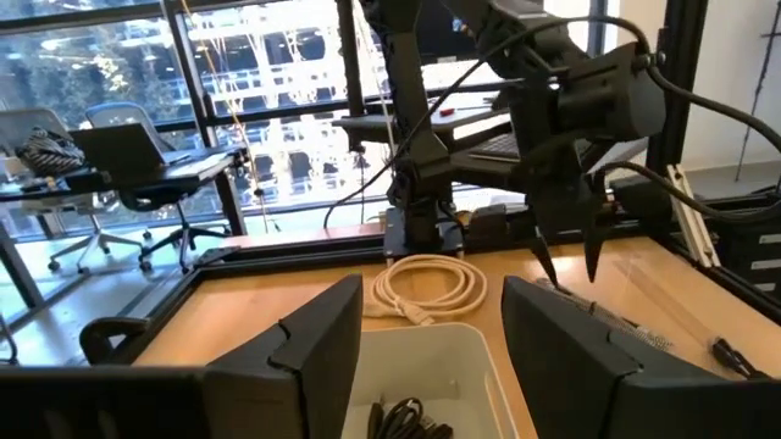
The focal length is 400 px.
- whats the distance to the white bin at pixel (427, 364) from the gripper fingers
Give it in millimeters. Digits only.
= 271
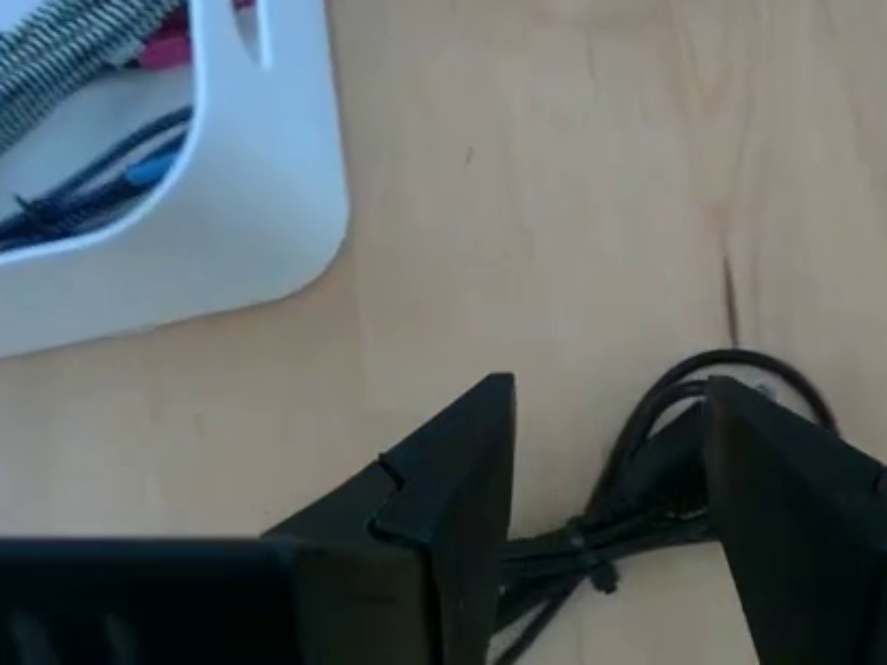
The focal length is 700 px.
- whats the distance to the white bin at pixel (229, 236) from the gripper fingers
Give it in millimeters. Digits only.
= 84
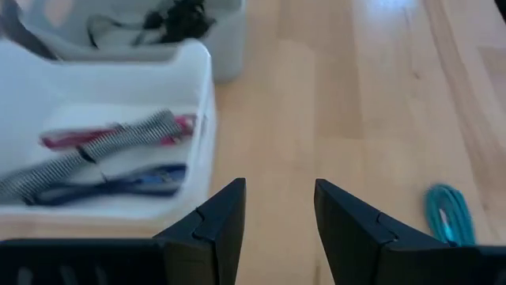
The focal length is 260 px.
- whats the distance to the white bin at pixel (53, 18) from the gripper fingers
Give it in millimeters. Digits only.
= 304
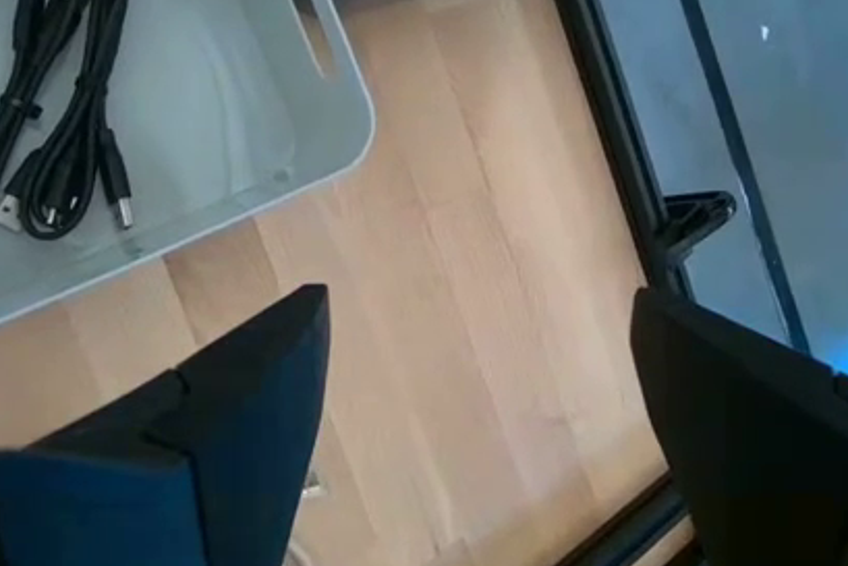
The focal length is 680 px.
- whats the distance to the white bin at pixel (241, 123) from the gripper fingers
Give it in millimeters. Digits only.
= 260
